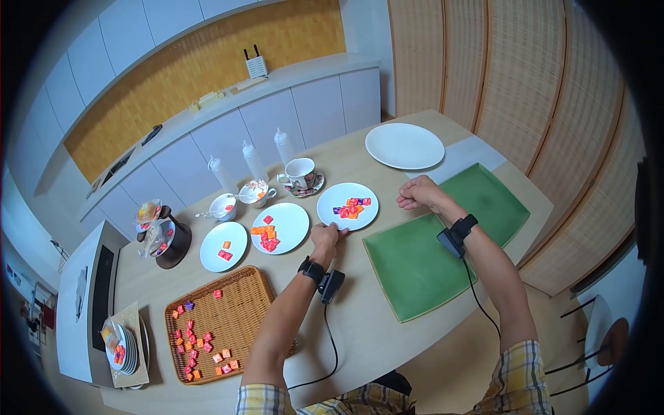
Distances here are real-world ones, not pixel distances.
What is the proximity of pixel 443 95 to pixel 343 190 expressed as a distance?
1472mm

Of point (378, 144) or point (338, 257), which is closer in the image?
point (338, 257)

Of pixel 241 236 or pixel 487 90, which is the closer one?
pixel 241 236

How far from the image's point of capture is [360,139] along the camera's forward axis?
793mm

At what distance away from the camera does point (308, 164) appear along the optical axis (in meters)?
0.658

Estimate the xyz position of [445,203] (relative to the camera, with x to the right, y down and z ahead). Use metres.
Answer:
(0.226, -0.015, 0.365)

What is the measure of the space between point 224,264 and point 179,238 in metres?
0.255

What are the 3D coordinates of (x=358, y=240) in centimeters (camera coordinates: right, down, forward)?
(8.1, 7.4, 54.0)

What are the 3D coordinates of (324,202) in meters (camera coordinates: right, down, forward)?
(-0.008, -0.025, 0.622)

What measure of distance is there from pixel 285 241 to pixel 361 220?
0.704 feet

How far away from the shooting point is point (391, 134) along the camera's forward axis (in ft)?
2.545

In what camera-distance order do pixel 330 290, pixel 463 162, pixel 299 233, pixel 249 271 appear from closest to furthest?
pixel 330 290 < pixel 249 271 < pixel 299 233 < pixel 463 162

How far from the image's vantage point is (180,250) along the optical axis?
2.000 ft

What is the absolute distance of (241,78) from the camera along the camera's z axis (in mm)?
1831

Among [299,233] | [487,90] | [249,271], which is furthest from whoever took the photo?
[487,90]

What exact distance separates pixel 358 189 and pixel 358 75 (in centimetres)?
160.3

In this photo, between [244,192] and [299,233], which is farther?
[244,192]

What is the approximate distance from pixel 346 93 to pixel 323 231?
170.5cm

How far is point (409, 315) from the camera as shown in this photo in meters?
0.391

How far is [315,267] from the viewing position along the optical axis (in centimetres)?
41.7

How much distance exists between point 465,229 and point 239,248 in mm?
569

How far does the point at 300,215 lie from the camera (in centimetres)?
61.7

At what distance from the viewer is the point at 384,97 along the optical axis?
6.416 ft
